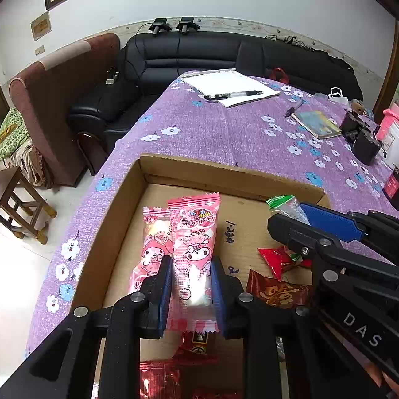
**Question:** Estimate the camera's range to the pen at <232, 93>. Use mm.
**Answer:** 353 millimeters

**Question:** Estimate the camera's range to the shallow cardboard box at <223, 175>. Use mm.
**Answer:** 181 millimeters

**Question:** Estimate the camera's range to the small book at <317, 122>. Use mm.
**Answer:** 319 millimeters

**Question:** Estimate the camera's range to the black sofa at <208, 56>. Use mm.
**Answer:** 976 millimeters

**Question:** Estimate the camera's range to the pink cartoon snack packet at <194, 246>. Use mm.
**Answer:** 117 millimeters

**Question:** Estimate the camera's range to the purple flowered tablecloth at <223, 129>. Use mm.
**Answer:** 276 millimeters

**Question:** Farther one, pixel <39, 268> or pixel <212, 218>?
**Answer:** pixel <39, 268>

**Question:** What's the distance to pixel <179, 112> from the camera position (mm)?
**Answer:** 302 millimeters

